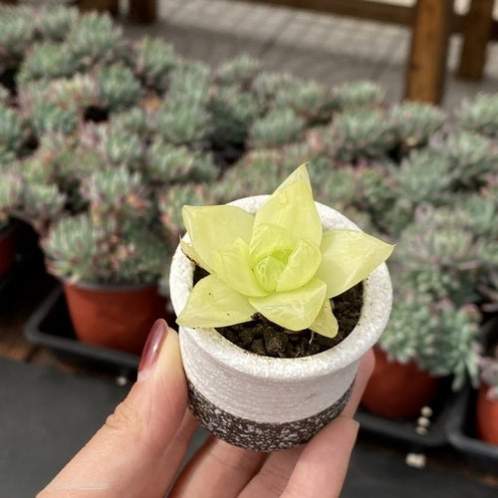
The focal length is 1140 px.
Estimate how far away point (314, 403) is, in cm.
32.6
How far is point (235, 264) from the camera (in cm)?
30.3
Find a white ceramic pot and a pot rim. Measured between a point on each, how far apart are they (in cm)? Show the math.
White ceramic pot: at (266, 380), depth ≈ 30.8 cm
Pot rim: at (298, 365), depth ≈ 30.5 cm
Offset in the image plane ≈ 1.0 cm
Depth offset = 30.8 - 30.5 = 0.3 cm
Distance = √(offset in the image plane² + depth offset²) = √(1.0² + 0.3²) = 1.0 cm
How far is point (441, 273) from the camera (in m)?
0.451
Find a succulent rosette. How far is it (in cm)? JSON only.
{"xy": [273, 262], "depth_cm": 30.7}
